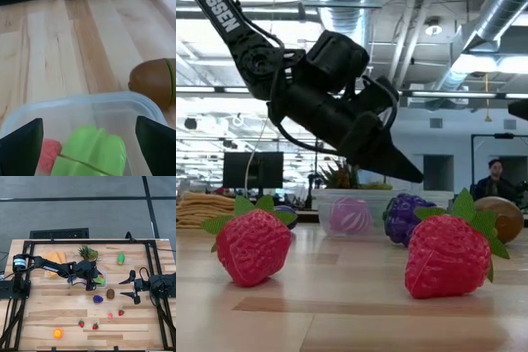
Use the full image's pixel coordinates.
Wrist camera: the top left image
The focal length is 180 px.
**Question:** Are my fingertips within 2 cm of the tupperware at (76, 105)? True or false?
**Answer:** False.

